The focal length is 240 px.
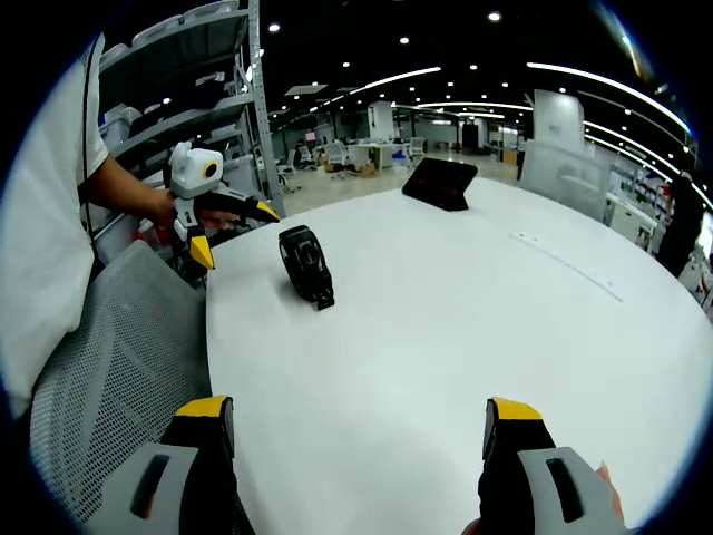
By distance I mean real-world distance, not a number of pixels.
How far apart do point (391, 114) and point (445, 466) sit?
21.514ft

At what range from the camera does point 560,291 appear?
26.8cm

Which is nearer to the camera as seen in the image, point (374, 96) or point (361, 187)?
point (361, 187)

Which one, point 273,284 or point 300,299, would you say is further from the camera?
point 273,284

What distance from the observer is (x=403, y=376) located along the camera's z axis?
0.681 ft

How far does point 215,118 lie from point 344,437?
53.65 inches

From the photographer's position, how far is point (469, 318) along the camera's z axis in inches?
10.08

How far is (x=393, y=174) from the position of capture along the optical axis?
13.793 ft

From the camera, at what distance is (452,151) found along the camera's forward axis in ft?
16.677

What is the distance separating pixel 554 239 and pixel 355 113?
6.478 m

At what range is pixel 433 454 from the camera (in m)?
0.143

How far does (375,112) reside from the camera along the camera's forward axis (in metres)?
4.796

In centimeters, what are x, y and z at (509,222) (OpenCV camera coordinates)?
(36.1, -14.6, 47.3)

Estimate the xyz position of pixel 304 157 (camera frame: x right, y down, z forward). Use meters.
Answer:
(-1.349, -3.065, 5.100)

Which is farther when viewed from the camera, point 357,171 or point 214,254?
point 357,171

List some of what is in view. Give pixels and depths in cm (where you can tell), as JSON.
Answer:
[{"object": "tape measure", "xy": [306, 262], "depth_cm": 28.8}, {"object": "mesh chair", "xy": [113, 357]}]

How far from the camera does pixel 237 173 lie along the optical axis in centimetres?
102.8

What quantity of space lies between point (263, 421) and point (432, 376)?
0.536ft
